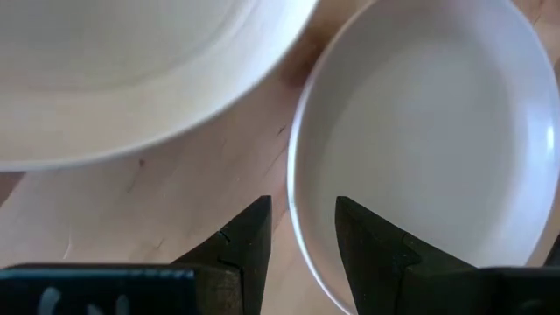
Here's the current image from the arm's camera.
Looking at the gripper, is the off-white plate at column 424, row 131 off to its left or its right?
right
